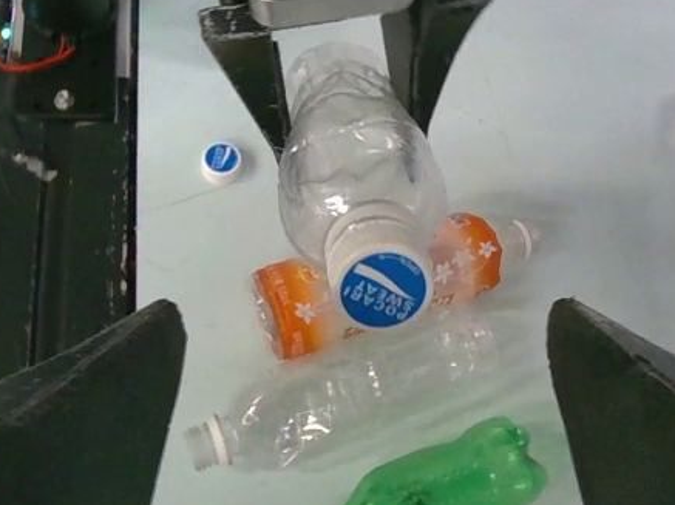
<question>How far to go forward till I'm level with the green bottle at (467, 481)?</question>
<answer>6 cm.</answer>
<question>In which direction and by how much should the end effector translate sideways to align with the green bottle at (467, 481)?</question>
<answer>From here, 6 cm right.</answer>
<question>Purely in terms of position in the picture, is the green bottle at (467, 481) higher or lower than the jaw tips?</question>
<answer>In the picture, the green bottle at (467, 481) appears lower than the jaw tips.</answer>
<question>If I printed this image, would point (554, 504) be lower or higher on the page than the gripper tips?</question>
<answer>In the image, point (554, 504) appears lower than the gripper tips.</answer>
